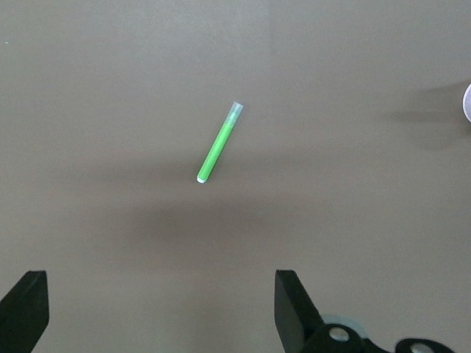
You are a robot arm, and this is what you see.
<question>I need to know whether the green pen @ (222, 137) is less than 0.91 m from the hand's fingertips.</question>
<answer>Yes.</answer>
